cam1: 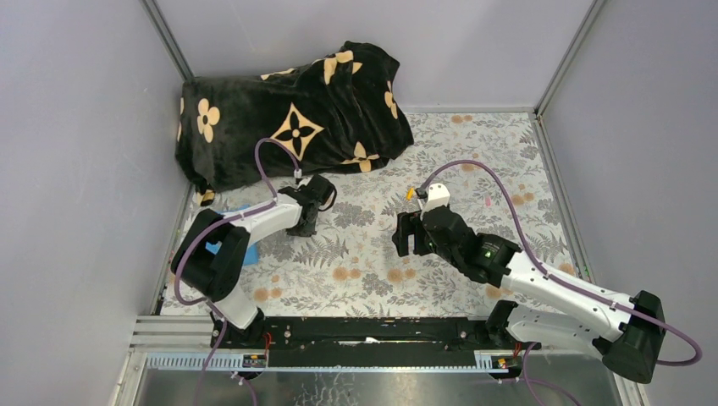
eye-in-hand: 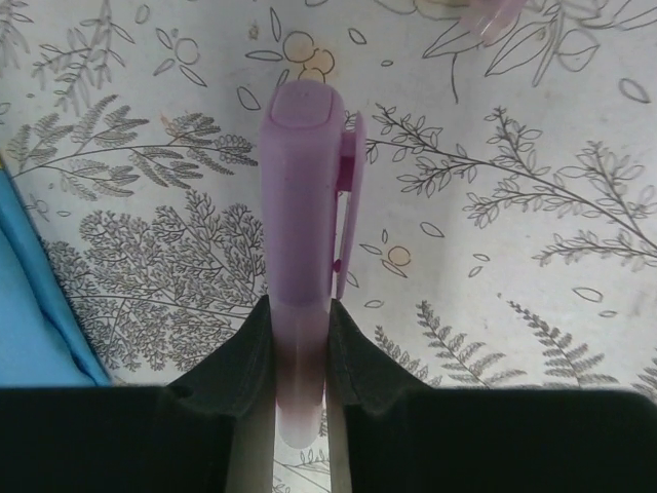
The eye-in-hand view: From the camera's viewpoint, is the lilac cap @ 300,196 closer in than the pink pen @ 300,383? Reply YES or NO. YES
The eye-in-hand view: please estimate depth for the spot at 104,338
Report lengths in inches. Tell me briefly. The spot at 104,338 is at a depth of 8.0 in.
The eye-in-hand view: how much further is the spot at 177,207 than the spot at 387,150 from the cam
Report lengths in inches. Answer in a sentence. From the viewpoint, the spot at 177,207 is farther than the spot at 387,150 by approximately 1.1 in.
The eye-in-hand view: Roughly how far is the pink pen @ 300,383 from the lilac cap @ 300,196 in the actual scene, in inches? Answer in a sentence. The direct distance between the pink pen @ 300,383 and the lilac cap @ 300,196 works out to 2.3 in.
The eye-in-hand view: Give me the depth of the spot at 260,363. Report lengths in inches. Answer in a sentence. Along the camera's viewing axis, the spot at 260,363 is 3.6 in out.
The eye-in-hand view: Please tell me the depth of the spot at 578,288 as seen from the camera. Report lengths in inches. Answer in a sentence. In camera coordinates, the spot at 578,288 has a depth of 5.4 in.
